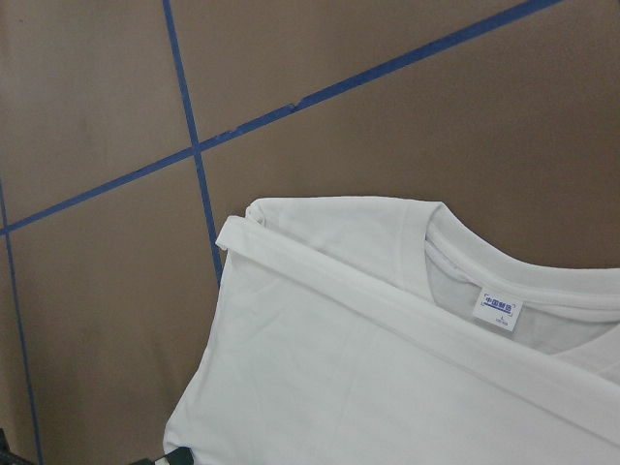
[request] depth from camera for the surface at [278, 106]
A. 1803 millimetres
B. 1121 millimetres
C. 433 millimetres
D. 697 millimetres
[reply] C
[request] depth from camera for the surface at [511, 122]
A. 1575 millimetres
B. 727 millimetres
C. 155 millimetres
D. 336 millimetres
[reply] D
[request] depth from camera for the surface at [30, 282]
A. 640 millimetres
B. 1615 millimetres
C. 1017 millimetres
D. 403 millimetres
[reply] A
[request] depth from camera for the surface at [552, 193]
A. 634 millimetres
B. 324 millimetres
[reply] B
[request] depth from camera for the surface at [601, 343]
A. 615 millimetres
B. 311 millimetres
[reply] B
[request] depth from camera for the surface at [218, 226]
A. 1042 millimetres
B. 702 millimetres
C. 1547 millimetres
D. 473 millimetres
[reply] D
